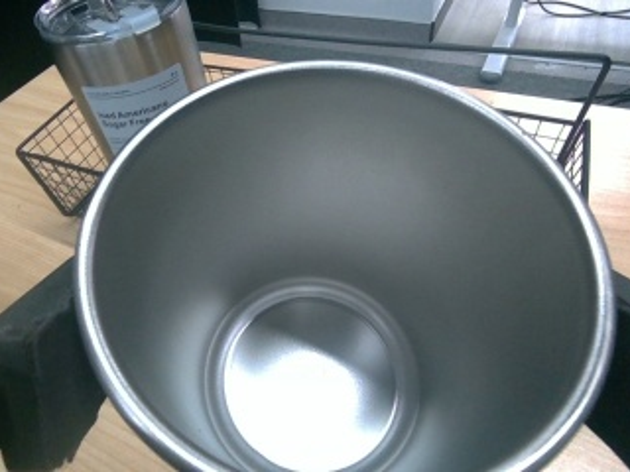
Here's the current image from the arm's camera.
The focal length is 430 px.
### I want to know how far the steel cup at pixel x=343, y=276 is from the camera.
~4.6 in

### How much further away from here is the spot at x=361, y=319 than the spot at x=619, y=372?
~1.8 in

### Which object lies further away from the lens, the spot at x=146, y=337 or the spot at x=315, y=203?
The spot at x=315, y=203

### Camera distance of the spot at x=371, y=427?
~4.0 in

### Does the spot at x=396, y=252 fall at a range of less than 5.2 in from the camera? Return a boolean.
True

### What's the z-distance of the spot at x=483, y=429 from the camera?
~3.0 in

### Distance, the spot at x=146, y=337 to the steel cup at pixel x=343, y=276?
~2.2 in

